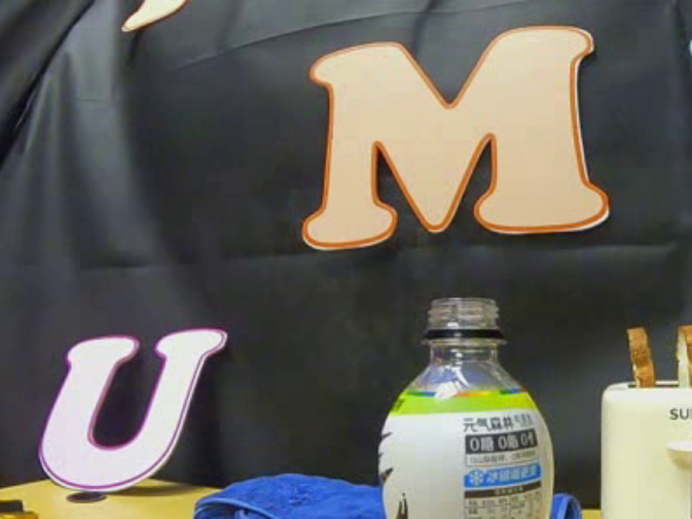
Judging from the image, how far is pixel (274,61) from the white toaster at (687,485)?
0.929 m

Which object, pixel (530,269) or pixel (183,147), has more distance to the camera?
pixel (183,147)

Estimate the distance that separates pixel (508,70) and pixel (633,404).
0.584 m

Checking: how far is the white toaster at (687,485) from my camera right now?
0.284 m

In this picture, how far from the camera is pixel (194,267)?
0.974 m

Which of pixel (508,70) or pixel (633,404) is the shorter distance from the camera?
pixel (633,404)

Work out which of pixel (593,448) and pixel (274,61) is closer to the camera.
pixel (593,448)

